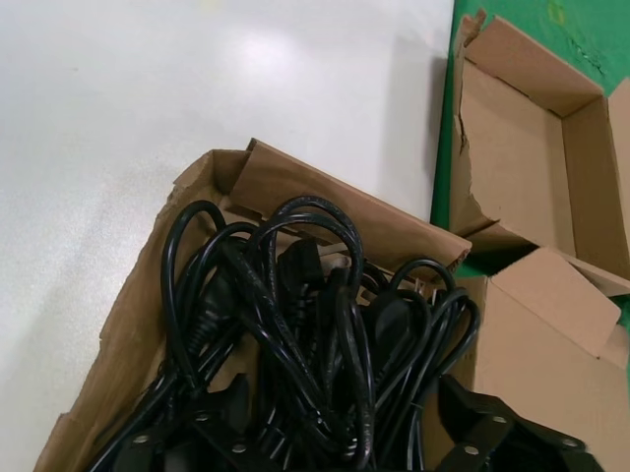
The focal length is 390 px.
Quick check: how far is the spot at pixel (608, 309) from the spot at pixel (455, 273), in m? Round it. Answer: Around 0.14 m.
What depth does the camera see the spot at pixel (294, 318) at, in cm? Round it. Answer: That's 24 cm.
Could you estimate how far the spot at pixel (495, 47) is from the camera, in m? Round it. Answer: About 0.41 m from the camera.
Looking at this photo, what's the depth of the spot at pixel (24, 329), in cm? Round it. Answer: It's 21 cm away.
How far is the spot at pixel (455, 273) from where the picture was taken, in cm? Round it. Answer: It's about 33 cm away.
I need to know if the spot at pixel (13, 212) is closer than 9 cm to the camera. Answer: Nope
